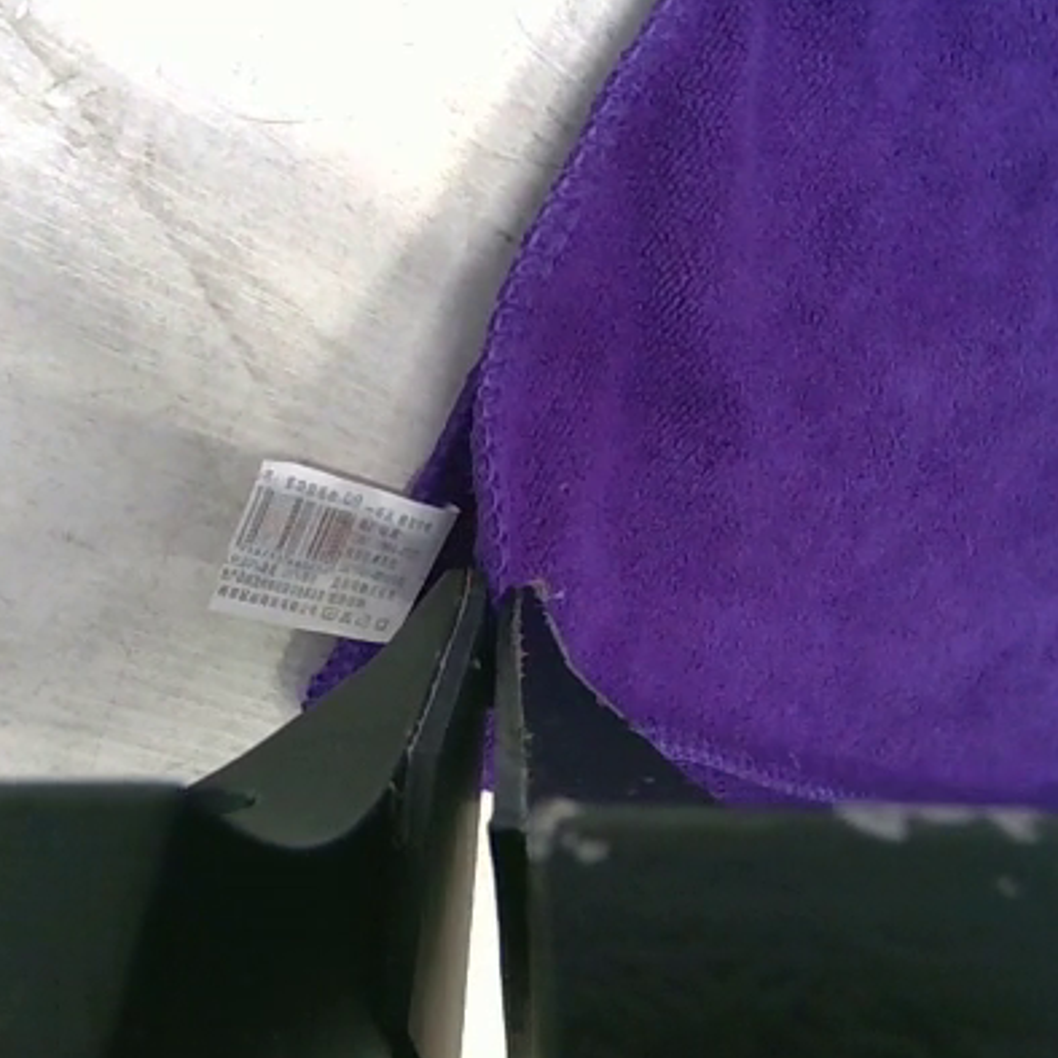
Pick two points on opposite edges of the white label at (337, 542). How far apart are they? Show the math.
True size ≈ 2.5 cm
Endpoints: (311, 631), (356, 481)
Size in the image = √((356 - 311)² + (631 - 481)²) = 157 px
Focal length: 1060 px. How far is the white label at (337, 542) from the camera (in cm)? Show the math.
Depth = focal length × true size / size in the image = 1060 × 2.5 / 157 = 16.9 cm
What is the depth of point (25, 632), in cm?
14.2
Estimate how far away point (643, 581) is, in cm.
18.3
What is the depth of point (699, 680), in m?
0.20
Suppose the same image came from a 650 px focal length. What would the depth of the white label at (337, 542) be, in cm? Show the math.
Depth = focal length × true size / size in the image = 650 × 2.5 / 157 = 10.4 cm
